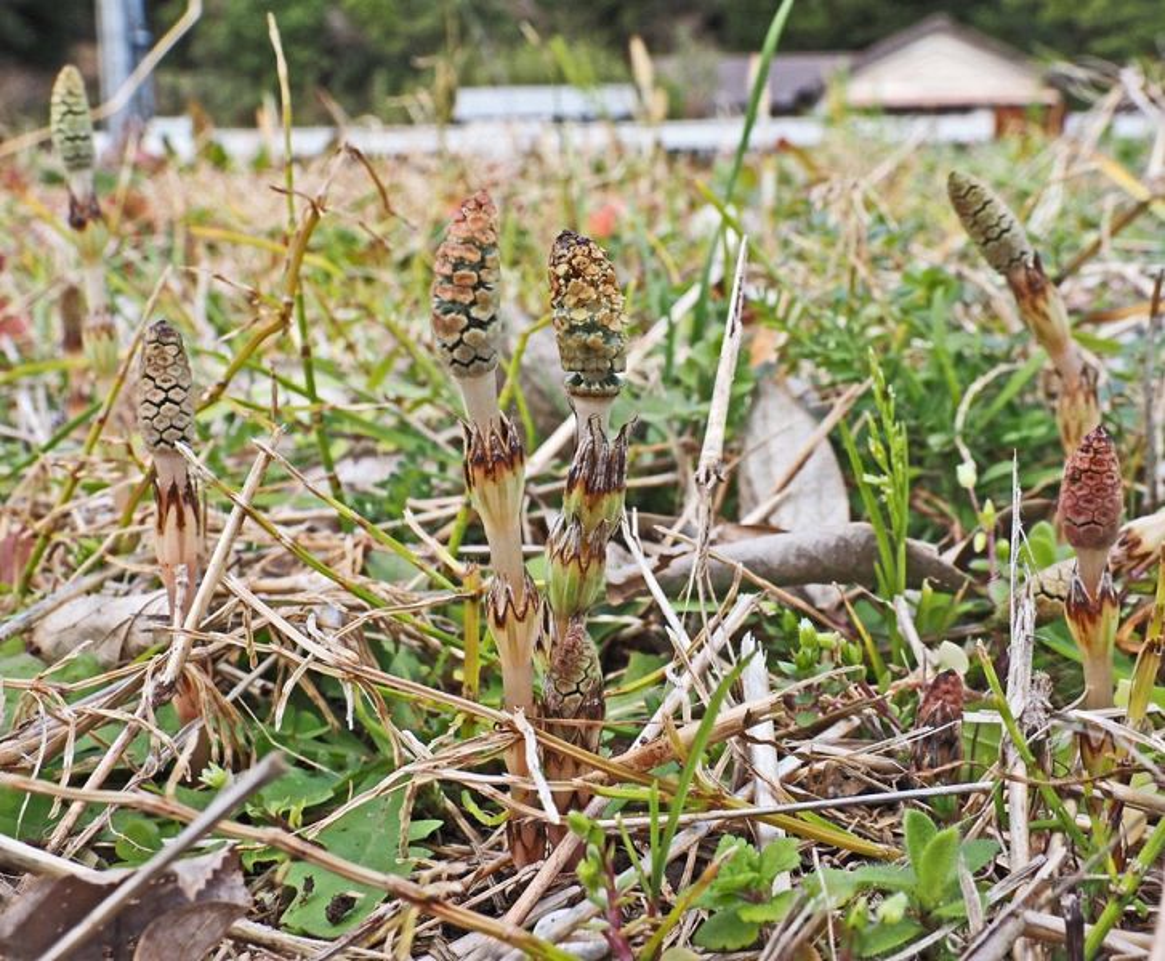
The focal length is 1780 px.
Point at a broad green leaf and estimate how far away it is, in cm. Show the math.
Position in the image: (361, 848)
Edge pixels: (297, 931), (403, 792)
Size in pixels = sqrt((403 - 297)^2 + (931 - 792)^2) = 175 px
Real size: about 3.1 cm
Depth = focal length * real size / size in pixels = 1780 * 3.1 / 175 = 31.5 cm
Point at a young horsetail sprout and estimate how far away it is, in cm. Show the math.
Position in the image: (491, 465)
Edge pixels: (462, 205), (539, 859)
Size in pixels = sqrt((539 - 462)^2 + (859 - 205)^2) = 659 px
Real size: about 10.8 cm
Depth = focal length * real size / size in pixels = 1780 * 10.8 / 659 = 29.2 cm
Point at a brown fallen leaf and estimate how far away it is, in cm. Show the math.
Position in the image: (797, 562)
Edge pixels: (608, 579), (957, 569)
Size in pixels = sqrt((957 - 608)^2 + (579 - 569)^2) = 349 px
Real size: about 7.5 cm
Depth = focal length * real size / size in pixels = 1780 * 7.5 / 349 = 38.3 cm
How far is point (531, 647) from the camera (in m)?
0.301
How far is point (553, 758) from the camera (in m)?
0.302
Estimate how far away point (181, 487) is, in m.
0.342
